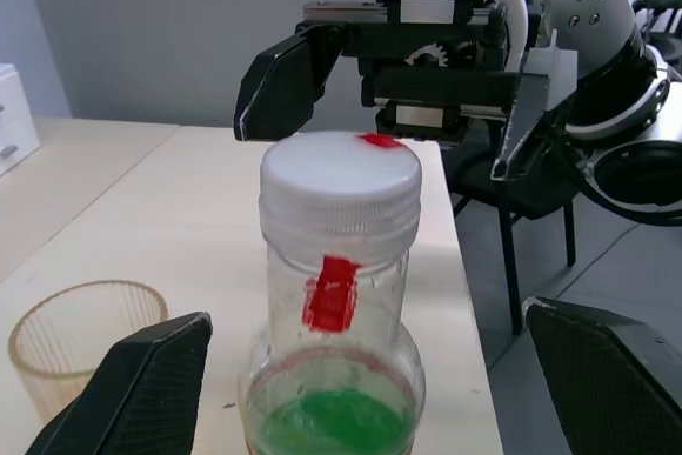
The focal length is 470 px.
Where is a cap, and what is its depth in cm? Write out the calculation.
Pixel: (340, 191)
Endpoints: (260, 196), (419, 199)
Apparent span = sqrt((419 - 260)**2 + (199 - 196)**2) = 159 px
True span ~ 3.6 cm
Depth = focal length * true span / apparent span = 470 * 3.6 / 159 = 10.6 cm
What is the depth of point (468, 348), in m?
0.334
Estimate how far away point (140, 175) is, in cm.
55.8
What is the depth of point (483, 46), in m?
0.167
